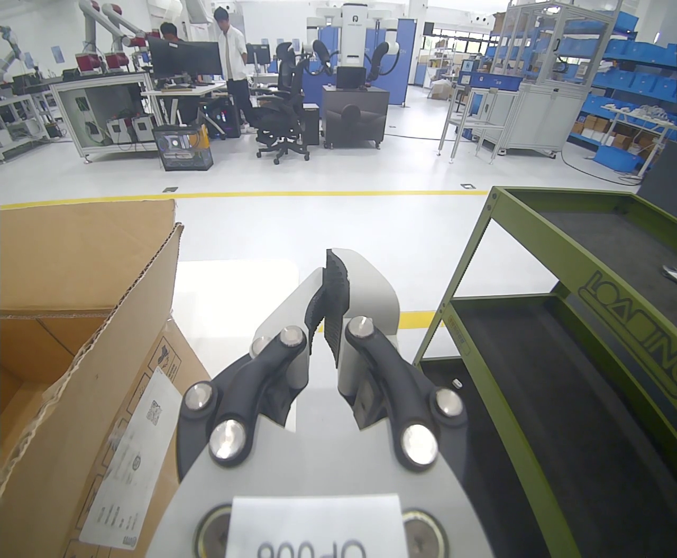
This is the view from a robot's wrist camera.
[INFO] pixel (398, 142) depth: 3.426m
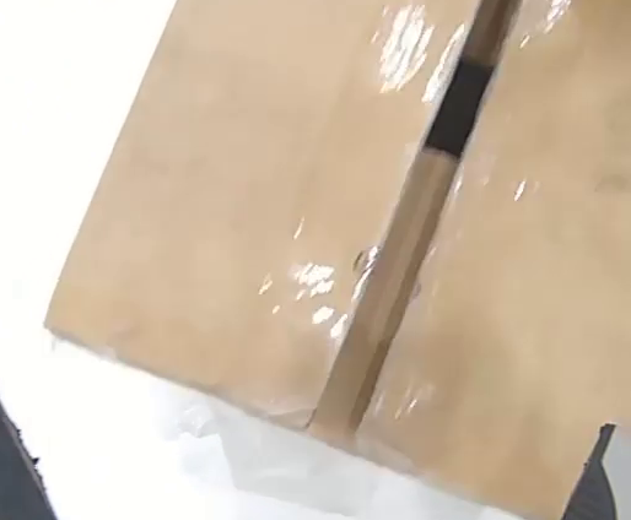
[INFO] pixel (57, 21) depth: 0.444m
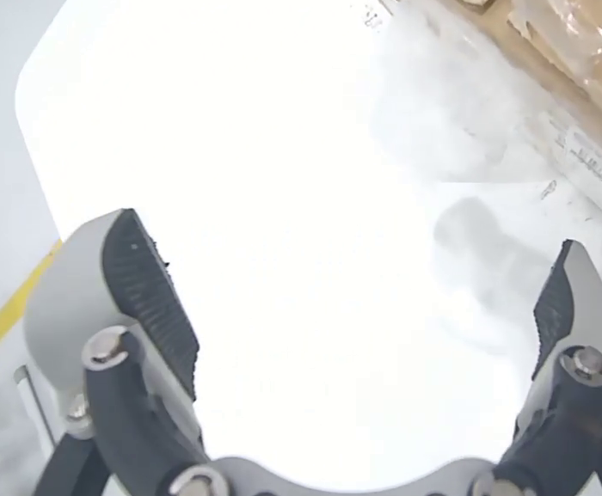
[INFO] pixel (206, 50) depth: 0.353m
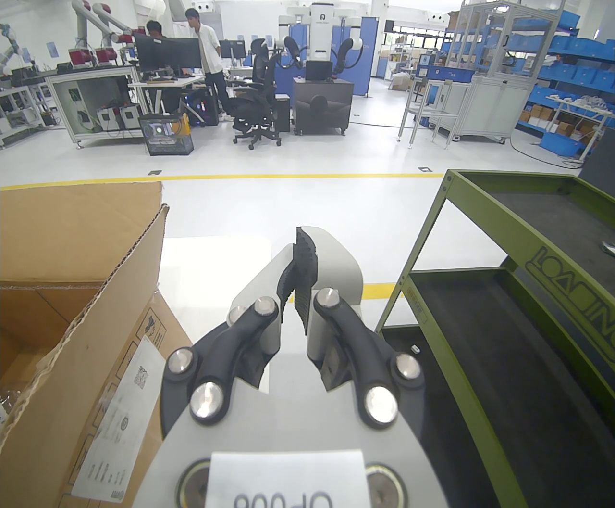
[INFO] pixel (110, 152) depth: 2.834m
